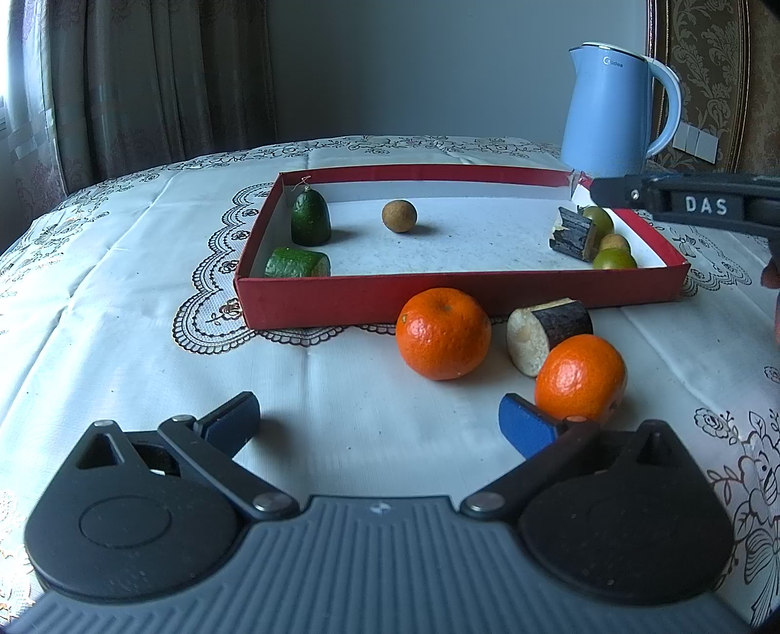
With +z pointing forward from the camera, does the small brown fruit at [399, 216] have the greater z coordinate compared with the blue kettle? no
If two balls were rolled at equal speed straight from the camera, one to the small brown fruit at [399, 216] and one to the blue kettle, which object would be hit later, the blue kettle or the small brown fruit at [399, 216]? the blue kettle
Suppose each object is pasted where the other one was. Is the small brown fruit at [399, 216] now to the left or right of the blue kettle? right
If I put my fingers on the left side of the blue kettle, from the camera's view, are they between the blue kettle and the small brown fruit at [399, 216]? yes
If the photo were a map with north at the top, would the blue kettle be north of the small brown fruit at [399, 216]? yes
